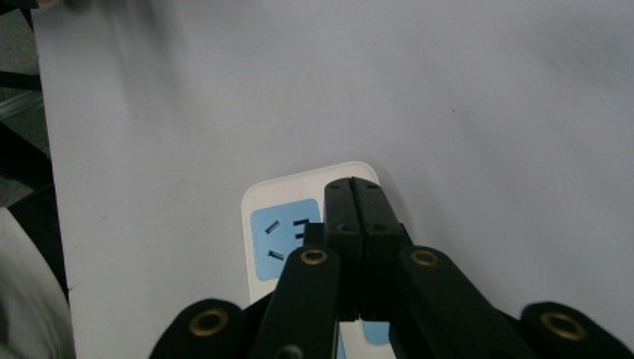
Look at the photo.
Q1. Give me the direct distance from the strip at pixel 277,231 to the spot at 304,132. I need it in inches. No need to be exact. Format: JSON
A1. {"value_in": 3}

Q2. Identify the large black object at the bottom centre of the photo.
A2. It is a gripper with its two fingers close together.

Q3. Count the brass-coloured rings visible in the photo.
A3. There are four brass-coloured rings.

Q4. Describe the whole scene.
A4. A black gripper reaches over a pale, mostly empty surface. Beneath it is a white rounded panel with blue patches, and small dark pieces are visible on one of them. A darker floor area and a pale draped shape can be seen along the left edge.

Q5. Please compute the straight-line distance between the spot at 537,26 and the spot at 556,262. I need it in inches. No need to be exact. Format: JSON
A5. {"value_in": 6}

